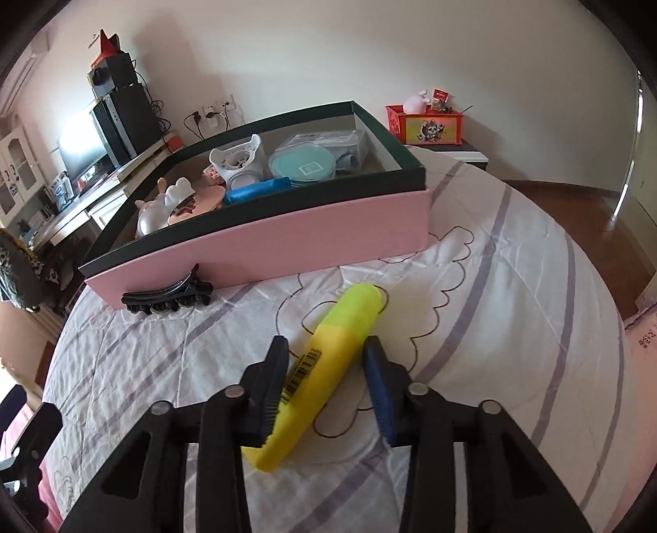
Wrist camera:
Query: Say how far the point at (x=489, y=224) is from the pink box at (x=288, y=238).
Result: It's about 14.6 cm.
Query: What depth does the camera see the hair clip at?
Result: The hair clip sits about 15.8 cm away.
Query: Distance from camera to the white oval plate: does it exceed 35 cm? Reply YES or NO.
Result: I can't tell, because I don't see any white oval plate.
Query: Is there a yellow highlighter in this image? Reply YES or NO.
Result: YES
